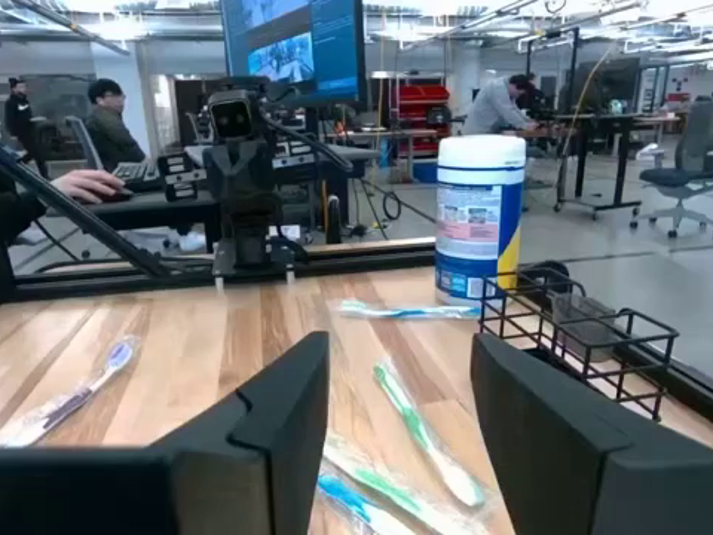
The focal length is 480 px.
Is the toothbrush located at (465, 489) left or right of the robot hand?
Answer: Right.
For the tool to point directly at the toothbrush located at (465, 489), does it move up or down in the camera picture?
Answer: Down.
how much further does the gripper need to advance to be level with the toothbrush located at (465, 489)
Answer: 6 inches.
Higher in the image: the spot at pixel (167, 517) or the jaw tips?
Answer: The jaw tips.
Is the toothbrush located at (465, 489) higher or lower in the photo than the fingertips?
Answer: Lower.
